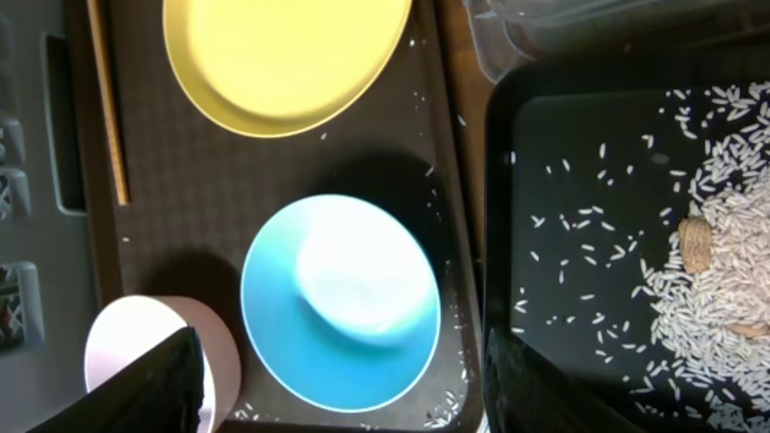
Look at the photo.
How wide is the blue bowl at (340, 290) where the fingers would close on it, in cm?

about 11.6 cm

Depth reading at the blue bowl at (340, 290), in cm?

about 30.0 cm

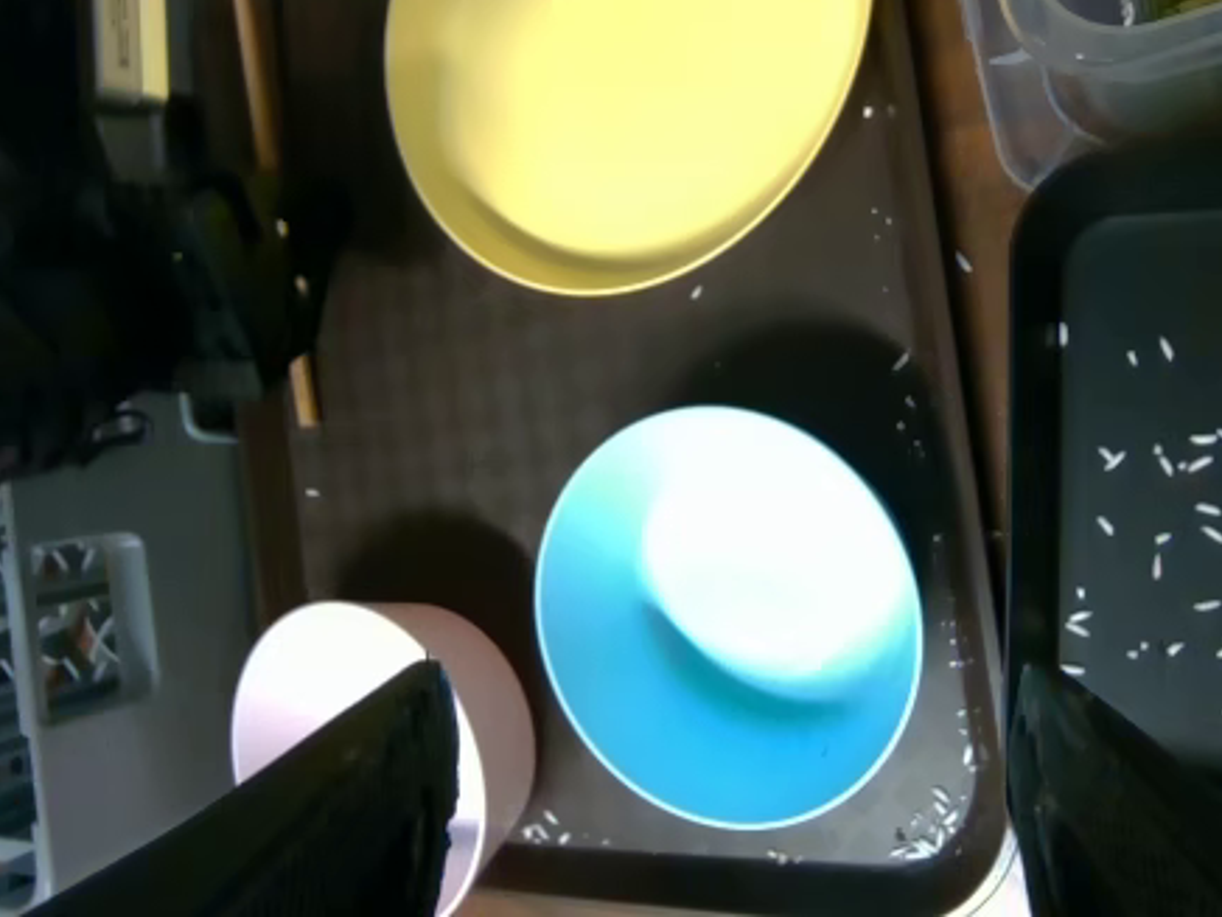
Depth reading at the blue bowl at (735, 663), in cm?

about 29.9 cm

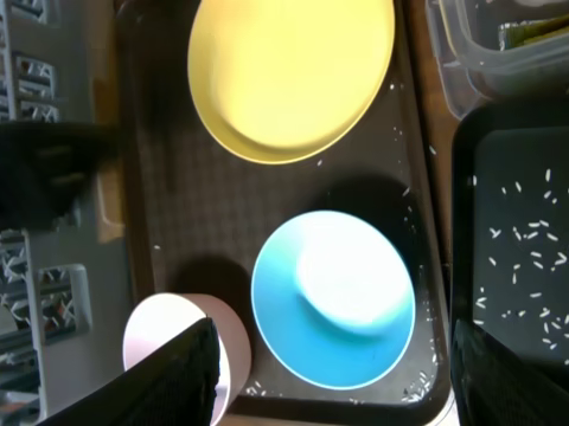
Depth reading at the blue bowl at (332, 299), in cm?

about 30.1 cm

